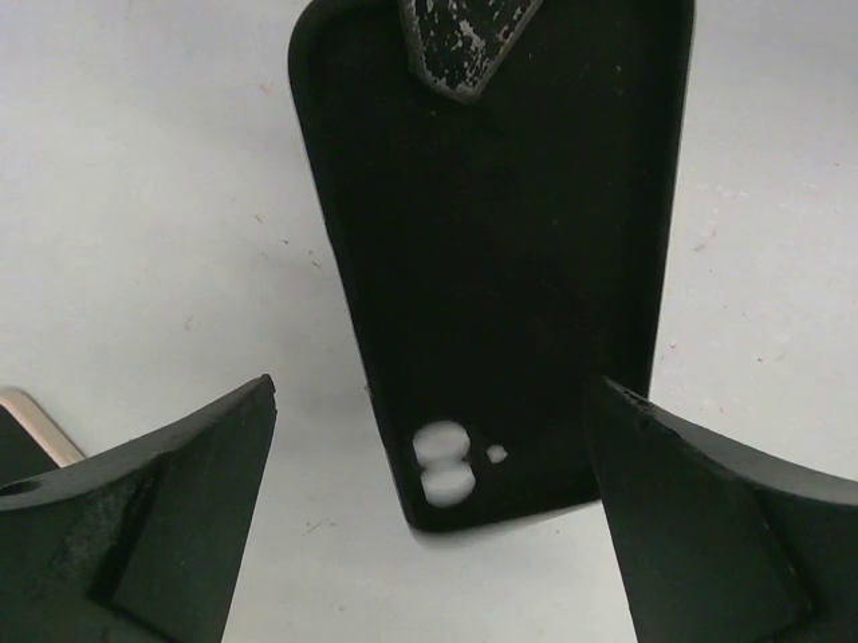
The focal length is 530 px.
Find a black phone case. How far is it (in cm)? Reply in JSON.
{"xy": [499, 224], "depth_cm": 20.9}
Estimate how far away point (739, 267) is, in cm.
20.2
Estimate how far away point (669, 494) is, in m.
0.09
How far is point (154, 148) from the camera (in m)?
0.23
